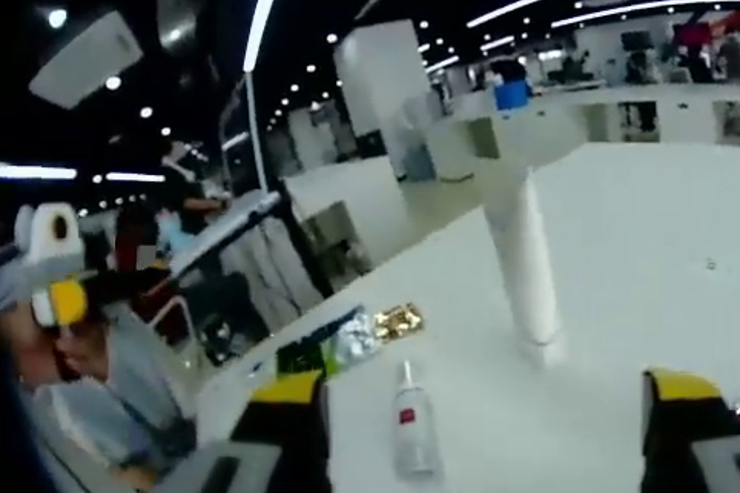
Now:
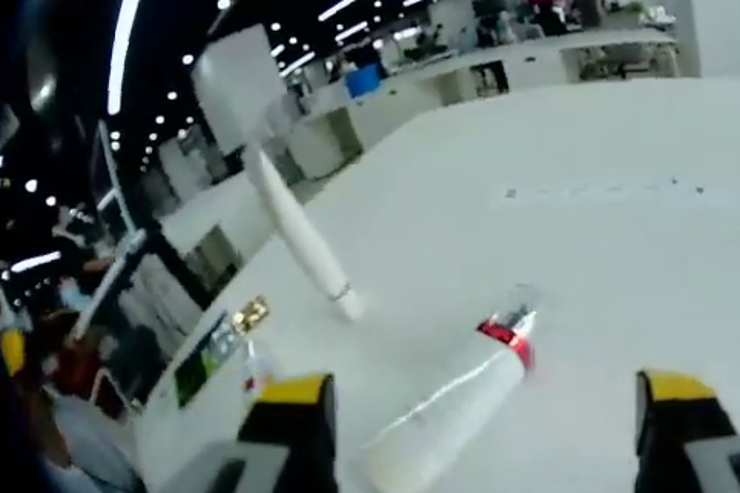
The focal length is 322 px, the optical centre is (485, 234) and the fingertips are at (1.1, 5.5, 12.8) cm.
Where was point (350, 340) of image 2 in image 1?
[531, 385]
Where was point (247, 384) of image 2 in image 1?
[405, 415]
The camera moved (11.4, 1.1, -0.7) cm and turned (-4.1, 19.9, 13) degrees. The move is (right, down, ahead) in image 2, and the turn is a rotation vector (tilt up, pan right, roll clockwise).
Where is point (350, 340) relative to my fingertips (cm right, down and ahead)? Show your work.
Same point in image 1: (531, 385)
Lens distortion: too large to triangulate
Estimated depth ≈ 27.4 cm
Right of the camera ≈ -12.7 cm
Down from the camera ≈ 10.0 cm
From the fingertips = (right, down, depth) - fingertips = (-12.7, 10.0, 27.4) - (1.1, 5.5, 12.8) = (-13.8, 4.5, 14.6) cm
Between the fingers? no
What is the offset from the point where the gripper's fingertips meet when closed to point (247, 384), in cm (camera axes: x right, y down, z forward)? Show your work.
Same point in image 1: (405, 415)
Lens distortion: too large to triangulate
Estimated depth ≈ 21.5 cm
Right of the camera ≈ -22.2 cm
Down from the camera ≈ 14.1 cm
From the fingertips = (right, down, depth) - fingertips = (-22.2, 14.1, 21.5) - (1.1, 5.5, 12.8) = (-23.3, 8.6, 8.7) cm
Between the fingers? no
